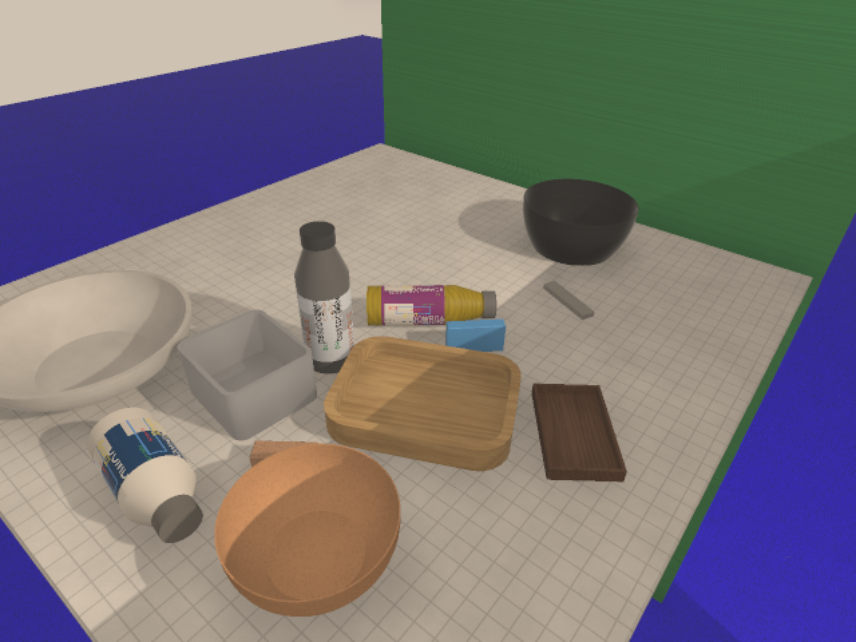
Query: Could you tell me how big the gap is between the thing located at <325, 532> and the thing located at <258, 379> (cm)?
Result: 7.2
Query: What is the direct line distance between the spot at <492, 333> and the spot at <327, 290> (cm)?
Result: 17.3
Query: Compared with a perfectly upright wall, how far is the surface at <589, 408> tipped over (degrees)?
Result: 90
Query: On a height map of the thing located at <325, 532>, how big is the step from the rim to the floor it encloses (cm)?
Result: 4.5
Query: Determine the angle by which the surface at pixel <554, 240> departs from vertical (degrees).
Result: 13
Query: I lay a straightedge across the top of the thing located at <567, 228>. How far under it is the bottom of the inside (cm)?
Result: 5.6
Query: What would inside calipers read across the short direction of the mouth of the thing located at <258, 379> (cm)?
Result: 7.7
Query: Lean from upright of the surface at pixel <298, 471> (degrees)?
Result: 21
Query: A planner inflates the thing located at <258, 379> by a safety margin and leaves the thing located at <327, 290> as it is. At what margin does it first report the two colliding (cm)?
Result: 1.5
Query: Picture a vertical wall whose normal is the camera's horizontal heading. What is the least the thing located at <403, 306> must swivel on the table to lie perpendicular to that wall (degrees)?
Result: 87
